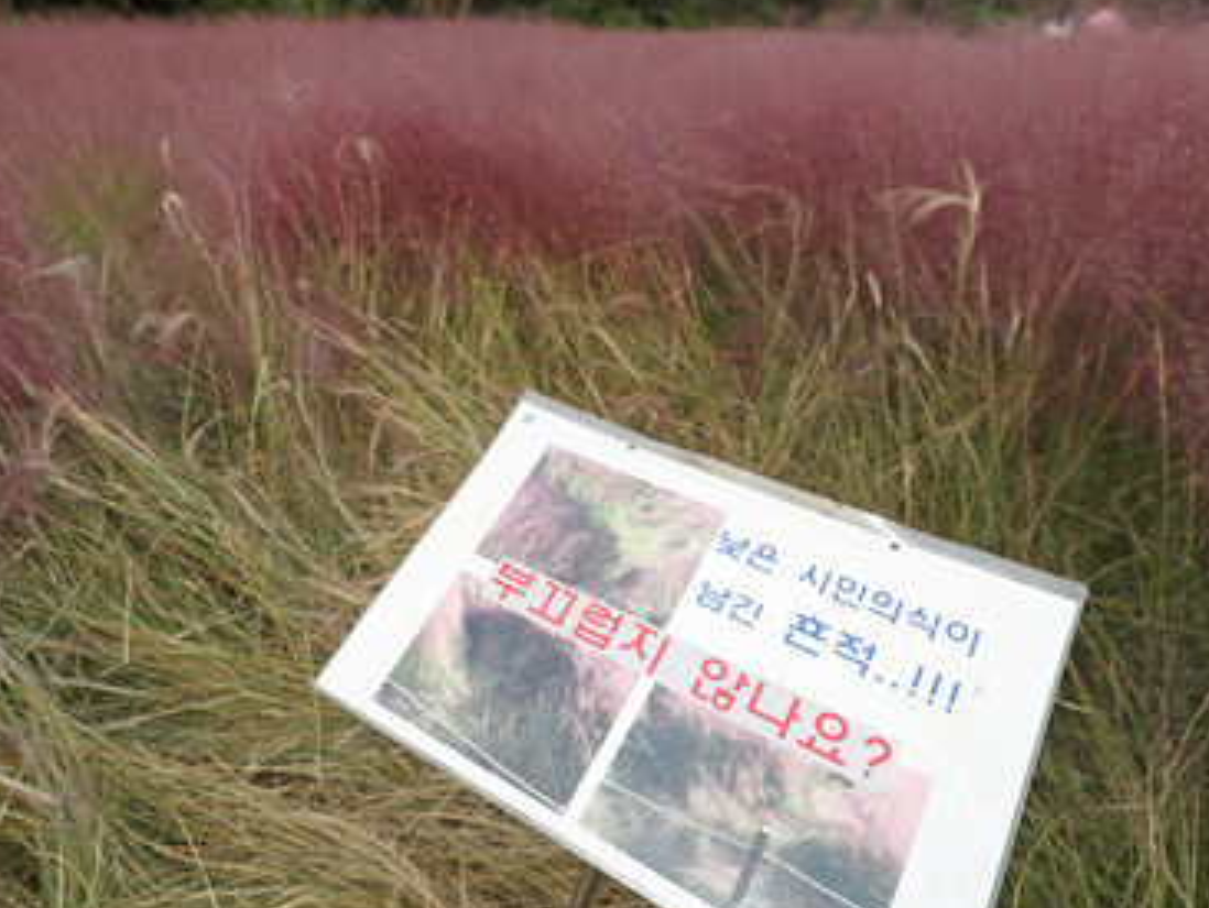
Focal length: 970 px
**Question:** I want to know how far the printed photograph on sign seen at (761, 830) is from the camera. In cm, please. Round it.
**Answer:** 38 centimeters

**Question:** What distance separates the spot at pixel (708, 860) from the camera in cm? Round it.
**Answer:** 38 centimeters

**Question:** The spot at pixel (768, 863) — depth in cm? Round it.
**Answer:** 38 centimeters

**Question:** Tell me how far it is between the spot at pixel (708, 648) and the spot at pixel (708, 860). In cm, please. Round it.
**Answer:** 9 centimeters

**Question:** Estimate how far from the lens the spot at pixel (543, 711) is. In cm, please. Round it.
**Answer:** 43 centimeters

